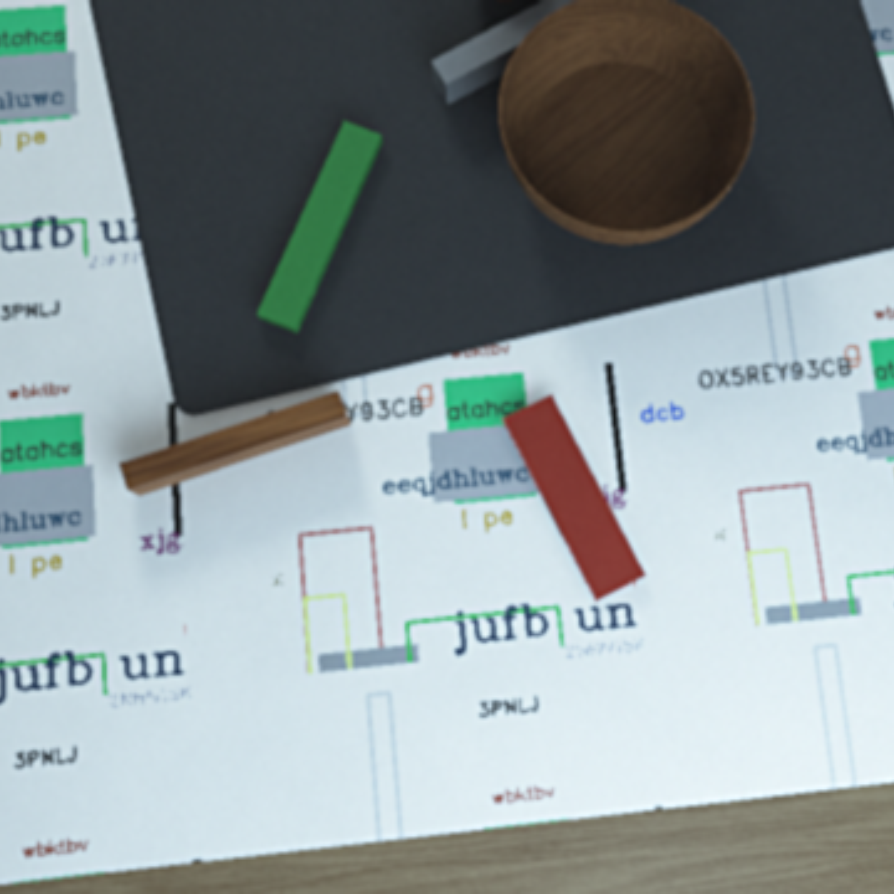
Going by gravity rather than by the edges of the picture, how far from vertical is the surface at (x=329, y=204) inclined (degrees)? 90
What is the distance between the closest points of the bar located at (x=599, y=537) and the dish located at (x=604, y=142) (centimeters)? 7.4
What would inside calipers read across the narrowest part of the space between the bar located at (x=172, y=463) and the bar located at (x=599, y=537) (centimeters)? 7.0
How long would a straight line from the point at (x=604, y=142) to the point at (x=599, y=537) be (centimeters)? 19.4
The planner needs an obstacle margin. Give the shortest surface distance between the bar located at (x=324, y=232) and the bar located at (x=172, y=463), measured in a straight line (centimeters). 3.8
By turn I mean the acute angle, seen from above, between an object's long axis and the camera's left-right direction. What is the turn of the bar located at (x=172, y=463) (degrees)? 19
